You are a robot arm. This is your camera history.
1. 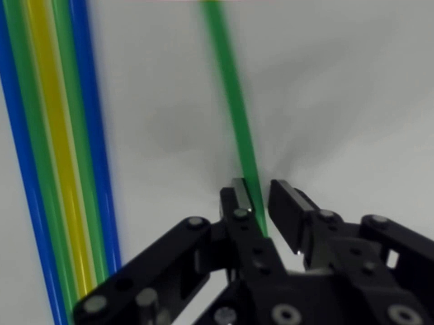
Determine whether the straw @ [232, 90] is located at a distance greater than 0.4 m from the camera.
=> no
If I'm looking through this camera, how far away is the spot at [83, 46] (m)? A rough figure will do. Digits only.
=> 0.15
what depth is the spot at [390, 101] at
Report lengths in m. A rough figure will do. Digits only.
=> 0.16
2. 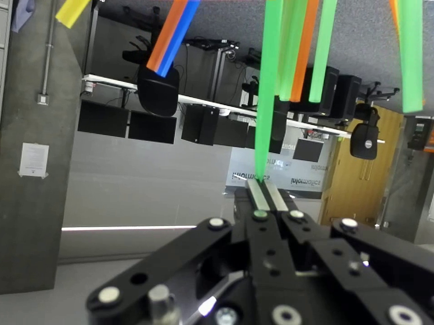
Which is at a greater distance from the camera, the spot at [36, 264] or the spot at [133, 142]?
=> spot at [133, 142]
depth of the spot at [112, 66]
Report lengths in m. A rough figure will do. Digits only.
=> 3.47
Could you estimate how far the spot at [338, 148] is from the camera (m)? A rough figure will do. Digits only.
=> 5.41
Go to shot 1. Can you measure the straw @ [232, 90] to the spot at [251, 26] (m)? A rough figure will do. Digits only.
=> 0.03
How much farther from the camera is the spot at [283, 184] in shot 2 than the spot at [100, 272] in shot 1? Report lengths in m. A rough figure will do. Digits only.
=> 4.94
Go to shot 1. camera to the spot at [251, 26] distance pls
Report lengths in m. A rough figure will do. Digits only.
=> 0.15
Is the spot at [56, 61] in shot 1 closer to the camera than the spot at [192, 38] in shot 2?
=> yes
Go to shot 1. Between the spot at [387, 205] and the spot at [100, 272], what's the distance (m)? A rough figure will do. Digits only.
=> 0.17
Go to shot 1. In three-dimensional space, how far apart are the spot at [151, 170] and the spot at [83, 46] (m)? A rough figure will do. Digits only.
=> 0.07
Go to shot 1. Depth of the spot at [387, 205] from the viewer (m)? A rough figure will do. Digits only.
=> 0.17
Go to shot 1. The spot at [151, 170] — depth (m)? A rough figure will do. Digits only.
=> 0.17
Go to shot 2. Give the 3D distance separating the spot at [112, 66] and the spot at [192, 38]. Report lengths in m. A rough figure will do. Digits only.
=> 0.96
